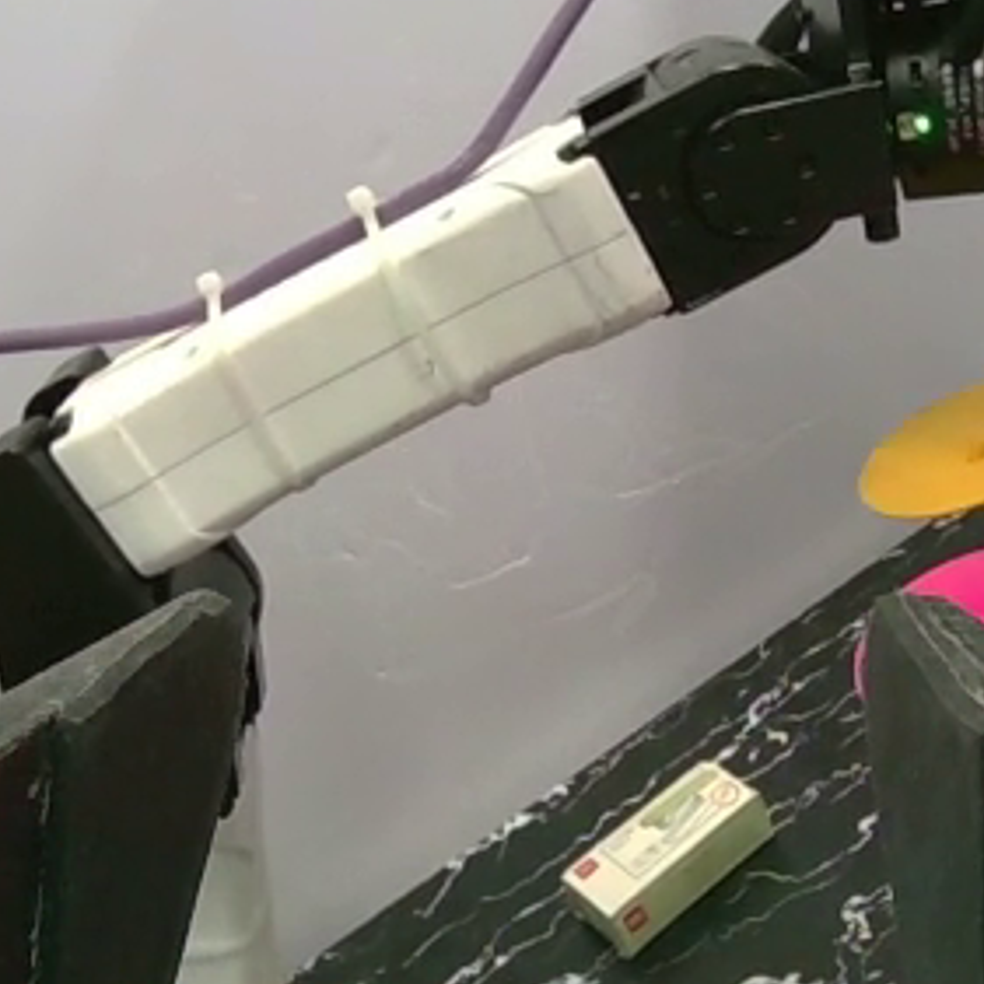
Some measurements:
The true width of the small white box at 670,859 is 60 millimetres.
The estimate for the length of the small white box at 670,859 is 118 millimetres.
